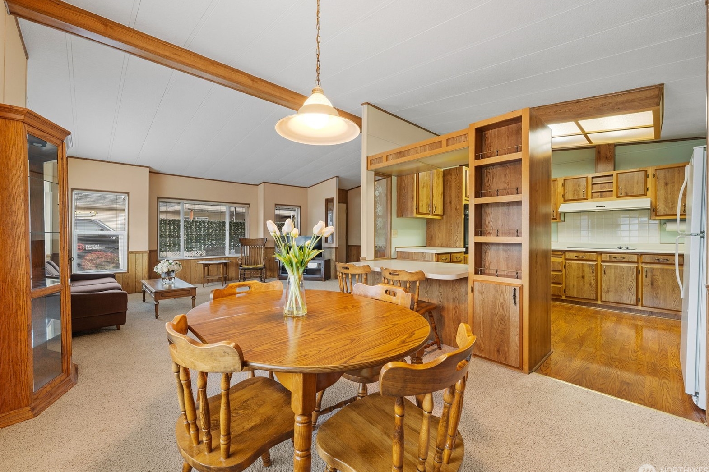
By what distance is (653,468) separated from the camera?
5.02 feet

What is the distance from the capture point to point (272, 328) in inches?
53.3

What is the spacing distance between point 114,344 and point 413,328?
130 inches

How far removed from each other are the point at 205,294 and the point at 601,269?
21.2 ft

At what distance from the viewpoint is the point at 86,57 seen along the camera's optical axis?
111 inches

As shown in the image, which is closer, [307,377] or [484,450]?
[307,377]

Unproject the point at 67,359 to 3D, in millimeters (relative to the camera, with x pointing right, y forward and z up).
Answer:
(-2180, 2219, -937)

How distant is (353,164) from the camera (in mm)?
6709

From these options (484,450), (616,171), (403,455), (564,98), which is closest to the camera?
(403,455)

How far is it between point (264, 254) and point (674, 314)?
7.24m

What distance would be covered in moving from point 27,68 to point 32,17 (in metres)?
1.01

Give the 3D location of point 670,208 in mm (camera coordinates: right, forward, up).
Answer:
(4379, 4412, 371)

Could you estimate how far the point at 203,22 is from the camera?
2425 millimetres

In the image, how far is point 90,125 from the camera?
4.13m

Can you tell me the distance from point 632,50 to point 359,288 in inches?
120

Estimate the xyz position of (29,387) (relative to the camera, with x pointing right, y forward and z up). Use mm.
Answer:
(-2047, 1824, -953)

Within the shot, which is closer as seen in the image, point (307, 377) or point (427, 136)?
point (307, 377)

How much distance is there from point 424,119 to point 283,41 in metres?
2.37

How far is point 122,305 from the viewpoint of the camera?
11.3ft

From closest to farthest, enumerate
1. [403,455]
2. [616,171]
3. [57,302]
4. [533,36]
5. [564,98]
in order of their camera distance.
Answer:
[403,455]
[57,302]
[533,36]
[564,98]
[616,171]

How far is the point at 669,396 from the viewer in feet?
7.23

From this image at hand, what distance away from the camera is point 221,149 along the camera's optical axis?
5.37 metres

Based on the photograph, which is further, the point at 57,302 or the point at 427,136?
the point at 427,136
